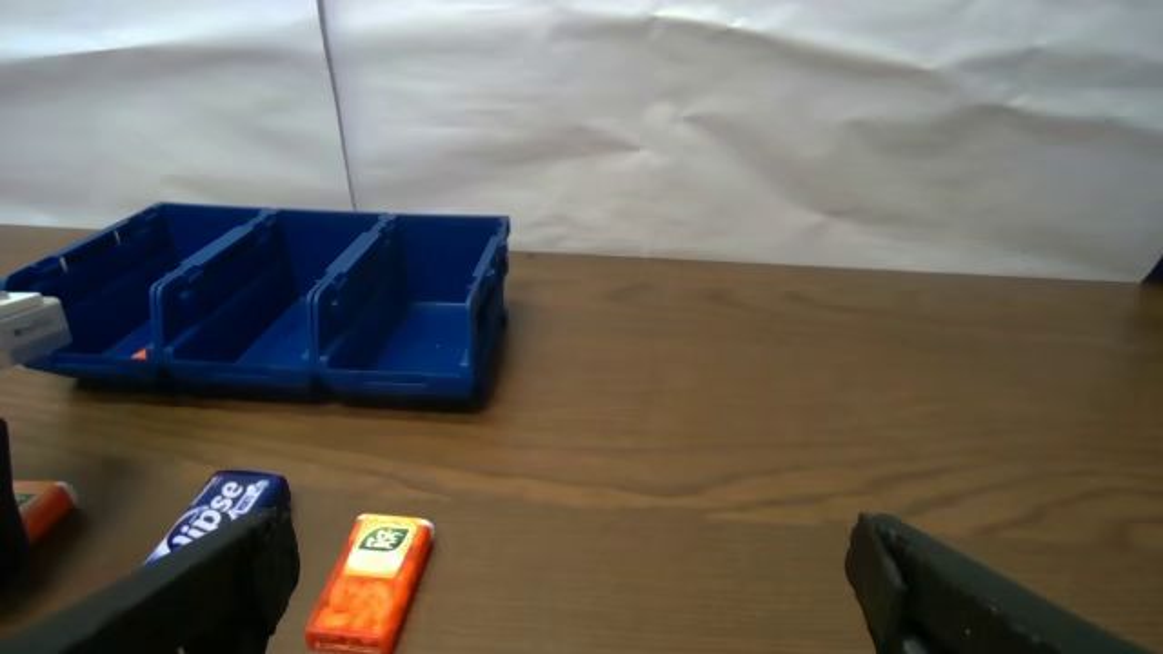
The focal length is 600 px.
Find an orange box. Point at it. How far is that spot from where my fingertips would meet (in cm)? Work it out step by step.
Where the fingertips would meet: pixel (580, 515), depth ≈ 9.9 cm
Orange box: pixel (360, 607), depth ≈ 25.2 cm
Ahead = object depth - fingertip depth = 25.2 - 9.9 = 15.3 cm
Right of the fingertips ≈ -9.3 cm
Down from the fingertips ≈ 8.6 cm
Straight-line distance = sqrt(ahead^2 + right^2 + down^2) = sqrt(15.3^2 + (-9.3)^2 + 8.6^2) = 19.9 cm
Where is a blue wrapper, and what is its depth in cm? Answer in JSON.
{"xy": [240, 491], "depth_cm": 29.3}
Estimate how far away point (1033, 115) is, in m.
0.512
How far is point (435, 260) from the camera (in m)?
0.501
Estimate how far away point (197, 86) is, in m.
0.557
